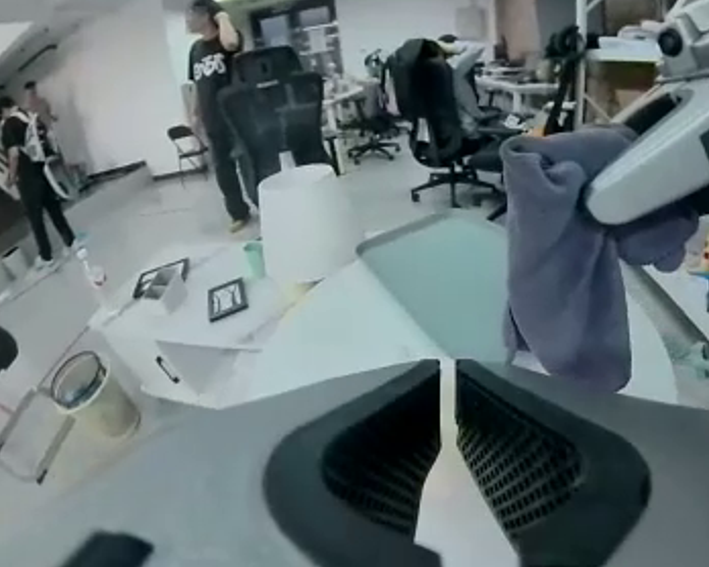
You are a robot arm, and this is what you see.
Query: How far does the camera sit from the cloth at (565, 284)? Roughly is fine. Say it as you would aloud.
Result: thirteen centimetres
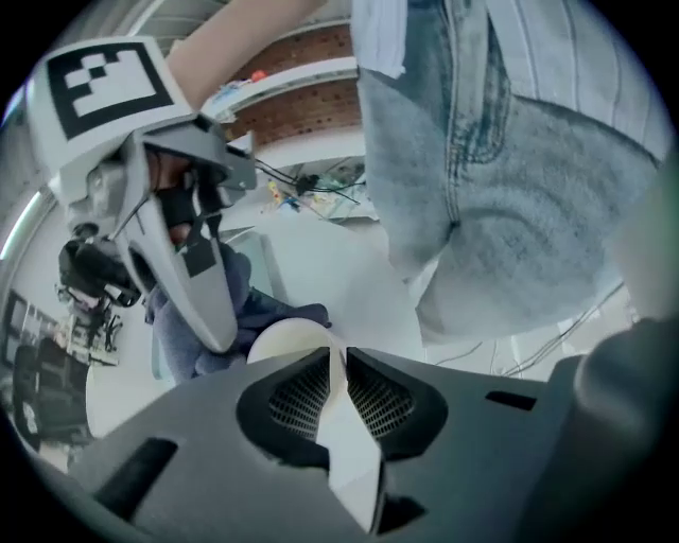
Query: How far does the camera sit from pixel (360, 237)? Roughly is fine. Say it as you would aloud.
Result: twenty-eight centimetres
